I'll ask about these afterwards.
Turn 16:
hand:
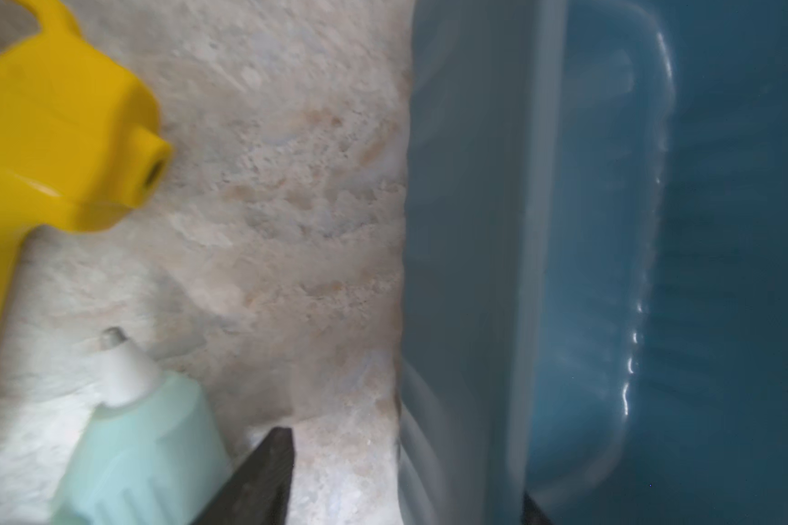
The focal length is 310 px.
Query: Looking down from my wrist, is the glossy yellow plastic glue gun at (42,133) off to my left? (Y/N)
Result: Y
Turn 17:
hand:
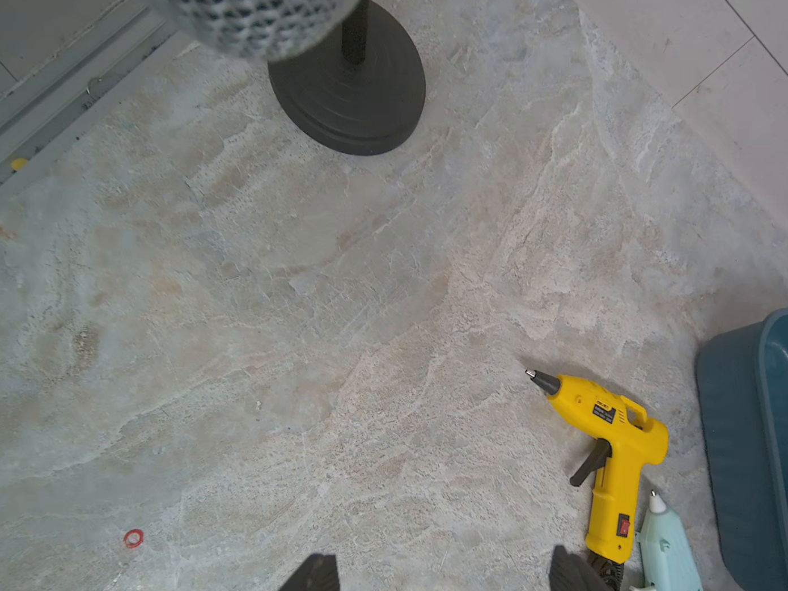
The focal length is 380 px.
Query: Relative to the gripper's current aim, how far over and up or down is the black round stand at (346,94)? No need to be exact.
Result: left: 0.07 metres, up: 0.12 metres
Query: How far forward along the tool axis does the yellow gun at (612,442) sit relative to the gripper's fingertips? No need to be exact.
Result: approx. 0.17 metres
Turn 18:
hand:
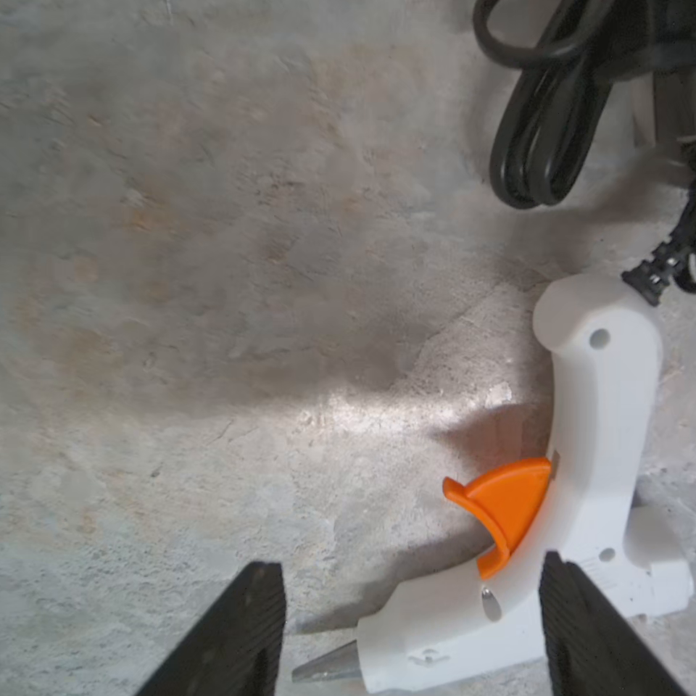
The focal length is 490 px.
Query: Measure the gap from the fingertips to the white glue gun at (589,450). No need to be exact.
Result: approx. 0.06 metres
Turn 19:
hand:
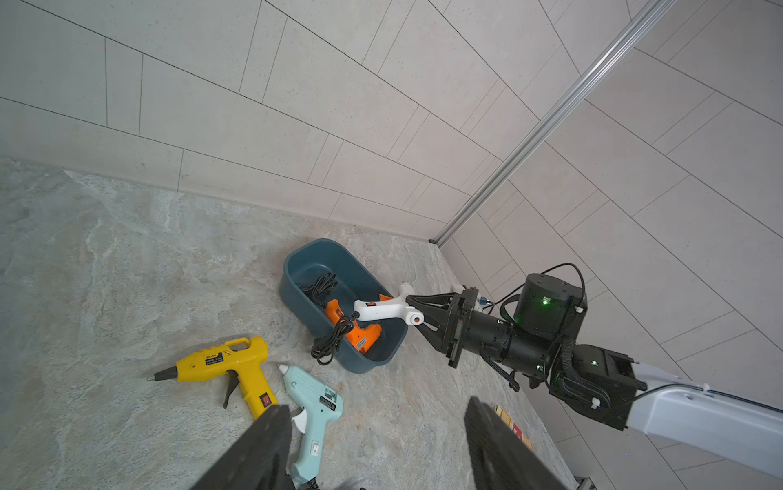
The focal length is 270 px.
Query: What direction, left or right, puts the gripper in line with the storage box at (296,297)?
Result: left
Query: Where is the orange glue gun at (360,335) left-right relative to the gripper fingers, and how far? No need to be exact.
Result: left: 0.04 metres
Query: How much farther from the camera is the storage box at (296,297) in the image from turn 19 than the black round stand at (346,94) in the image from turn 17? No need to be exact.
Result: 0.19 metres
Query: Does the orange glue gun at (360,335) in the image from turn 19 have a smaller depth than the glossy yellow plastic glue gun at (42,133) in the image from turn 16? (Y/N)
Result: N
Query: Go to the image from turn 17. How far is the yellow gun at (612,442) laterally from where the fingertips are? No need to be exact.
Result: right: 0.13 metres
